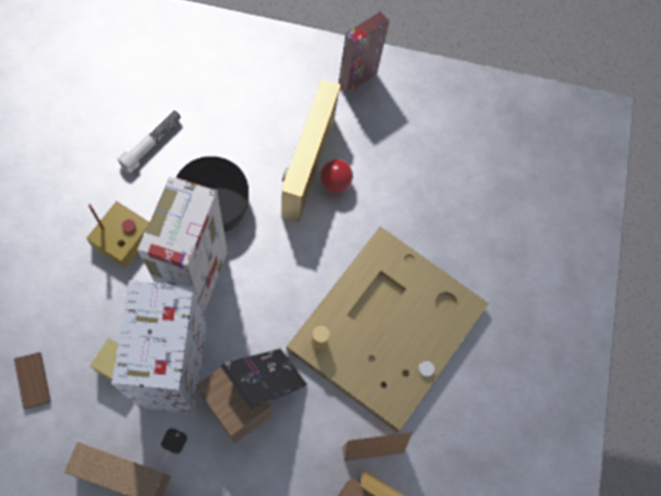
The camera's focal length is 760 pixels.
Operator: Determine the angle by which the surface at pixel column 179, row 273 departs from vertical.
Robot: 0 deg
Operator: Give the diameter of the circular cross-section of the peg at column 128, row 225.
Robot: 0.017 m
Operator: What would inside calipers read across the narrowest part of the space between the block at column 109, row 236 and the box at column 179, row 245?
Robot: 0.043 m
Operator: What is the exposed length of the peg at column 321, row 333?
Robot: 0.039 m
